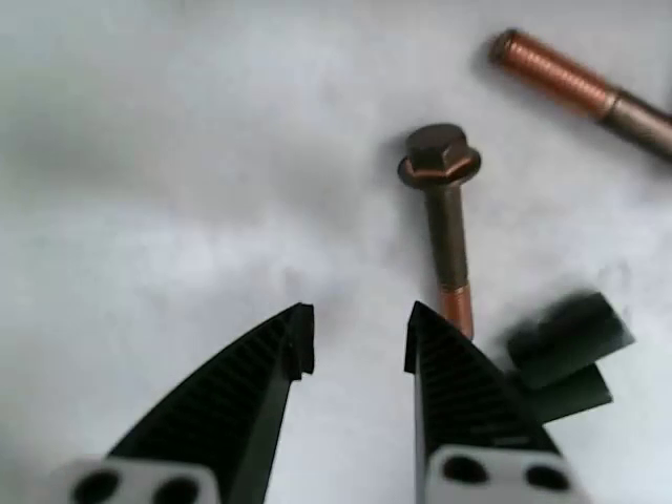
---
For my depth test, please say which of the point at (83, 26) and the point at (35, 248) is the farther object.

the point at (35, 248)

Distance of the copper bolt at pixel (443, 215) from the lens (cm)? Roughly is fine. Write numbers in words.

thirteen centimetres

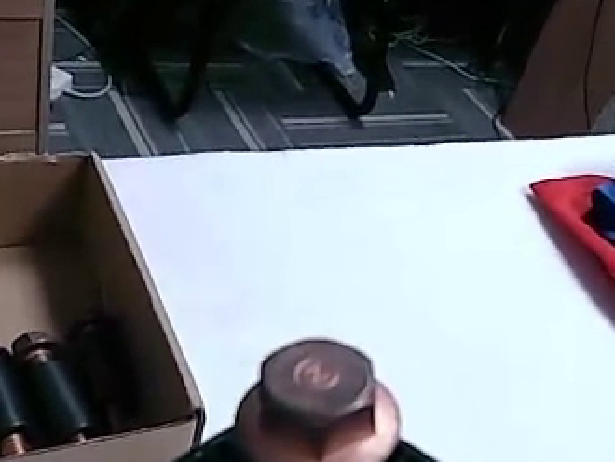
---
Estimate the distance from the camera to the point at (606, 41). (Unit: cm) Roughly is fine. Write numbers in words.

one hundred ninety centimetres

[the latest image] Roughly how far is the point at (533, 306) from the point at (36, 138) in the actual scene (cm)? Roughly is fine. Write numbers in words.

one hundred three centimetres

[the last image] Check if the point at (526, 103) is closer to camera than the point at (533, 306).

no

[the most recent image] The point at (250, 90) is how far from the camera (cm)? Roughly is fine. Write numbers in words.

two hundred three centimetres

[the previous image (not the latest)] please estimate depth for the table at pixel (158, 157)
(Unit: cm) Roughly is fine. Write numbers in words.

fourteen centimetres

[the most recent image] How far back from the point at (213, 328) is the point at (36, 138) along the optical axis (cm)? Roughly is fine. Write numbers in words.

ninety-three centimetres

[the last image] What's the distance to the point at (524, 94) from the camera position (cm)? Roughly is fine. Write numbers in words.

two hundred eighteen centimetres

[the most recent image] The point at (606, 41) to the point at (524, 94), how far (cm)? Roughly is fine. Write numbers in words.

thirty-one centimetres

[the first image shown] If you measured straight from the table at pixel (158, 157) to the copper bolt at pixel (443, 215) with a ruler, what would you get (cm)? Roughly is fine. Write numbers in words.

eight centimetres

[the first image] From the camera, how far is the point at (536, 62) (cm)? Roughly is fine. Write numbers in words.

eleven centimetres

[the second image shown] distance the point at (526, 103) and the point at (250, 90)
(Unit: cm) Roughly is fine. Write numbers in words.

seventy-one centimetres

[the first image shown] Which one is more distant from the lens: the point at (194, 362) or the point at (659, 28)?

the point at (194, 362)

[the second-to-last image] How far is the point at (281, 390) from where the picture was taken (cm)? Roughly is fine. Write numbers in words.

eleven centimetres

